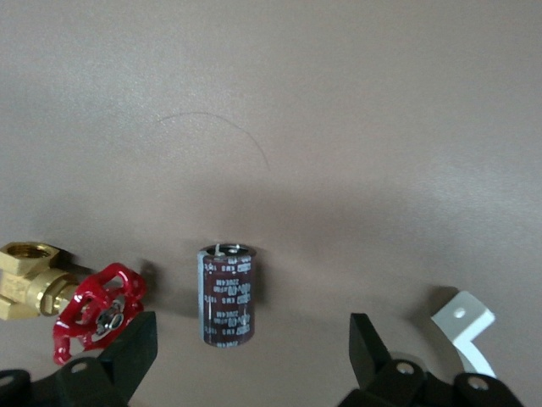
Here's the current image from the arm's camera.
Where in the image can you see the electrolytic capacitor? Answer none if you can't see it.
(226, 294)

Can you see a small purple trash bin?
No.

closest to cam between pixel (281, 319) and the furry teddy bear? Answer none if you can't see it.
none

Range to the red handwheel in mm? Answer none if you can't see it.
About 146 mm.

